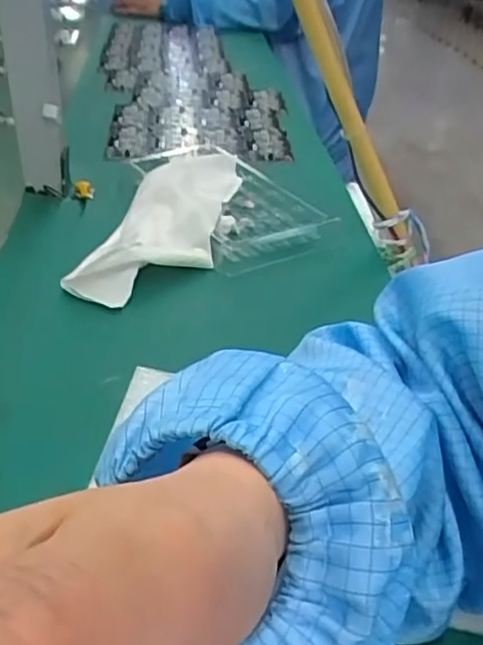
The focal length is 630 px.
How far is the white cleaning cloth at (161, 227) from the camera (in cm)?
58.9
